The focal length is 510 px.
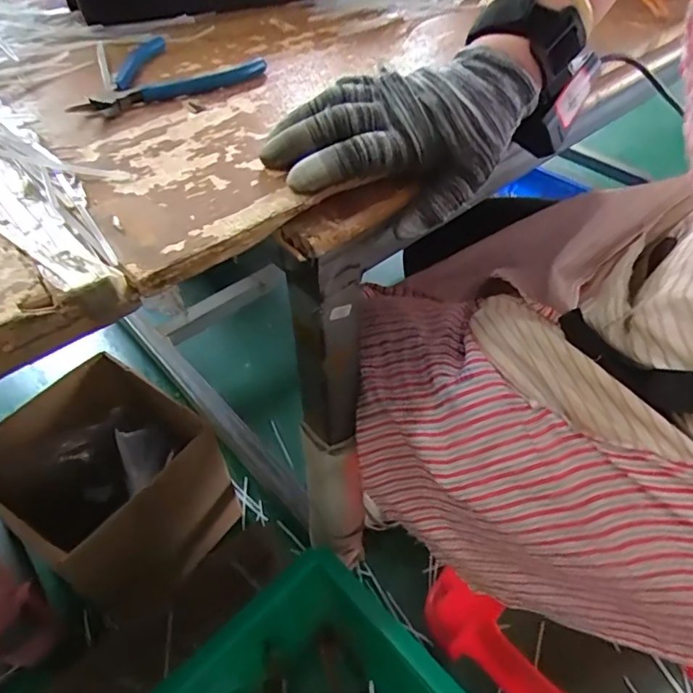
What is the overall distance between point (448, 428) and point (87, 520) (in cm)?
63.2

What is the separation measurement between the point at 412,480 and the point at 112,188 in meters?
0.31

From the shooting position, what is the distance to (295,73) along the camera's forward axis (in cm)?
41.8

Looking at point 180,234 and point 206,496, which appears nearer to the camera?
point 180,234

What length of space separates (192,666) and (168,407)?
440 millimetres

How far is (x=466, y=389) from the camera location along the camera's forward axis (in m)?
0.37

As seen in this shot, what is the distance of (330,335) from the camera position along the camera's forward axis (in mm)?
372

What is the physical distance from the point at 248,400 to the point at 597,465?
88.4 cm

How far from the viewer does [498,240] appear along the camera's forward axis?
0.54 m

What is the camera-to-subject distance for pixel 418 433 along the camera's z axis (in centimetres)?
39.7

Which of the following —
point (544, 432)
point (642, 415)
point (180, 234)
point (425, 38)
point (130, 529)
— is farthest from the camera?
point (130, 529)

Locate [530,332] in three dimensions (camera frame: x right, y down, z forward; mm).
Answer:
(134, -10, 374)

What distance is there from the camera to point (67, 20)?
1.638ft

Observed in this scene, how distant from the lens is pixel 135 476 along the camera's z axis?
674 millimetres

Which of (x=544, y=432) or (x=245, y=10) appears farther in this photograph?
(x=245, y=10)

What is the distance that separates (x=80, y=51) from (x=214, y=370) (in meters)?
0.74

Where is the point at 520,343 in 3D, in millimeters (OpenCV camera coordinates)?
(126, -2, 371)

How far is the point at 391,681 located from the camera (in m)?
0.61

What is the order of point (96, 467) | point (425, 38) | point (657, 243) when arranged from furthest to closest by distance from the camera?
1. point (96, 467)
2. point (425, 38)
3. point (657, 243)

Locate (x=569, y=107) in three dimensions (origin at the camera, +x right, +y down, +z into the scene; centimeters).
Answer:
(15.6, -16.7, 35.9)

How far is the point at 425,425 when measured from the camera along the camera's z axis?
0.40m

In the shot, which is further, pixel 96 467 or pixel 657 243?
pixel 96 467

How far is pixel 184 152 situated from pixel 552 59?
0.24 metres
